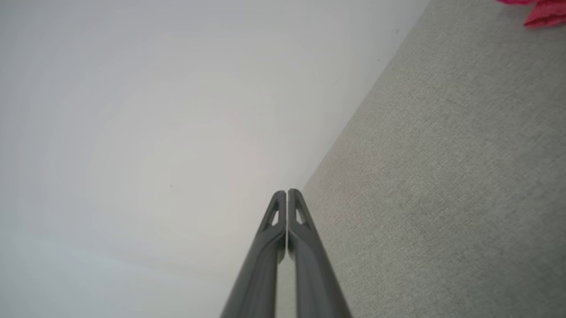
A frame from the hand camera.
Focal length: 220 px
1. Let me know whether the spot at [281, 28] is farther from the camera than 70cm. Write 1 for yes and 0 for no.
0
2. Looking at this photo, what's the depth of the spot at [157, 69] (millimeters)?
approx. 499mm
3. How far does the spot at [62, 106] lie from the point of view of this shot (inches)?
approx. 19.6in
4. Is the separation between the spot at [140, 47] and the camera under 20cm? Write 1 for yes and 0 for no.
0
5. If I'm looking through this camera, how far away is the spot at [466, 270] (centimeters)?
approx. 13.9cm
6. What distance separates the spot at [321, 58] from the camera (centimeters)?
approx. 53.1cm
